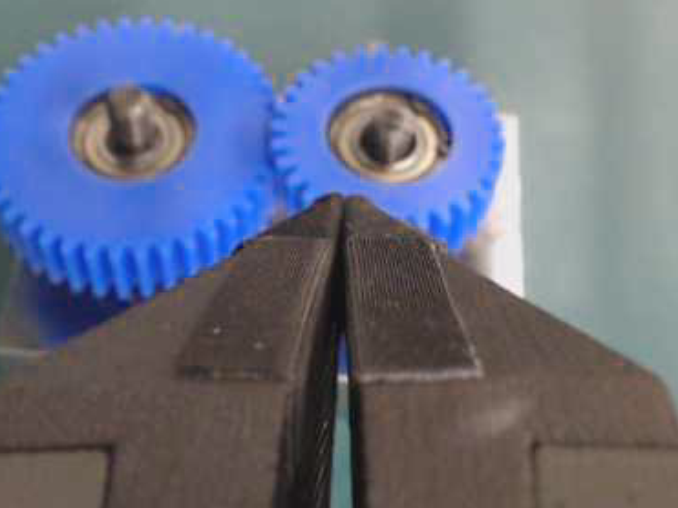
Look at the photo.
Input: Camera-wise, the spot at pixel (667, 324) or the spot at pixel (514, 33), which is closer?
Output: The spot at pixel (667, 324)
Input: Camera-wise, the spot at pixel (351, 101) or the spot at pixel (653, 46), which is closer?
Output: The spot at pixel (351, 101)
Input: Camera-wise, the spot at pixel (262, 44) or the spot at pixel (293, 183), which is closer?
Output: The spot at pixel (293, 183)
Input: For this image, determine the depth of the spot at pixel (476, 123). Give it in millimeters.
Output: Approx. 292 mm
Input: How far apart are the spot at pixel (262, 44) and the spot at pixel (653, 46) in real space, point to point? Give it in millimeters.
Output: Approx. 137 mm
